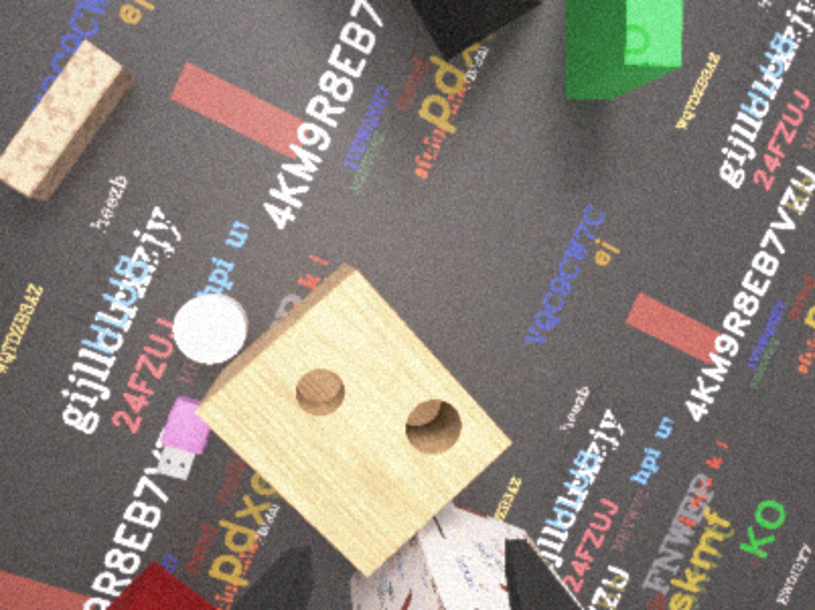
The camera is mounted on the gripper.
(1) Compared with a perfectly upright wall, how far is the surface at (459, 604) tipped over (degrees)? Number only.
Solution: 0
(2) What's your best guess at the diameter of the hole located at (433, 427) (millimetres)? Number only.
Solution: 19
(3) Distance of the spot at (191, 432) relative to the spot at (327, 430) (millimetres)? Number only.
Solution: 83
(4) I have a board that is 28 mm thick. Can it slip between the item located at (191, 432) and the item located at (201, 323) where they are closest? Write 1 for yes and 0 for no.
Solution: 0
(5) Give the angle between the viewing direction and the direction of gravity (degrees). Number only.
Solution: 9
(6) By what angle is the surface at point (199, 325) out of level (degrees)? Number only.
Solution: 0
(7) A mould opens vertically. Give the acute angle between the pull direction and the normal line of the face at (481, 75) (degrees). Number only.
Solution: 0
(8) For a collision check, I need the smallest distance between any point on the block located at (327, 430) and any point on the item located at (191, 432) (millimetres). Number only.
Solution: 11
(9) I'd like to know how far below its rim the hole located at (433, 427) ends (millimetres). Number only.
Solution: 38
